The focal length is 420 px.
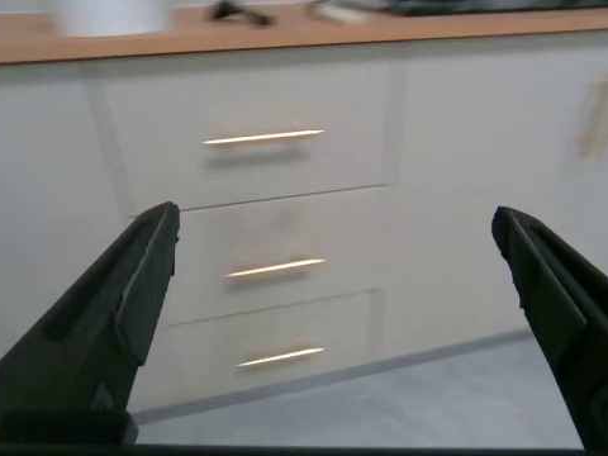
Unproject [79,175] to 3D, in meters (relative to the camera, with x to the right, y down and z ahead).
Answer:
(-0.317, -0.074, 0.584)

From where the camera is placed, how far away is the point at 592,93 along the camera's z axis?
76.2cm

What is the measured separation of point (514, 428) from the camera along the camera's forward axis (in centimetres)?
88.5

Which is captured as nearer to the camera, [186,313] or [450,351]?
[186,313]

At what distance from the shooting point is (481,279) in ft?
3.241

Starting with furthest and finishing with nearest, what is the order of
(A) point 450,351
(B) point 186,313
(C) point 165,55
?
(A) point 450,351 → (B) point 186,313 → (C) point 165,55

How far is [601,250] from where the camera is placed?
3.460ft

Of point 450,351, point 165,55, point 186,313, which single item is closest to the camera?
point 165,55

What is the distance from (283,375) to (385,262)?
372 millimetres

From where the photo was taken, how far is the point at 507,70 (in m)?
0.694

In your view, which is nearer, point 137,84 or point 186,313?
point 137,84

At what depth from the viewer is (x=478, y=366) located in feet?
3.375

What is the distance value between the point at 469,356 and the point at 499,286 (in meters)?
0.198

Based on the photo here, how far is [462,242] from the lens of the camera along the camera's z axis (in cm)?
89.8

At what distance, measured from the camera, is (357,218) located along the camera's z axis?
0.774m

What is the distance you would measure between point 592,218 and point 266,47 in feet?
2.858

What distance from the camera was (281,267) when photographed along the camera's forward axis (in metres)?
0.773

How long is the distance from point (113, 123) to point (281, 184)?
265 mm

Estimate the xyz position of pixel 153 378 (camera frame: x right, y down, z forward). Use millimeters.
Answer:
(-308, 309, 851)

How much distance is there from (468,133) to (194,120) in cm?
48.1

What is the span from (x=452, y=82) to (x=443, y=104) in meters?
0.037

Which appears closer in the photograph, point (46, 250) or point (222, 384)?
point (46, 250)

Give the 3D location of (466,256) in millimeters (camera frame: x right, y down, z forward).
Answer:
(367, 64, 927)
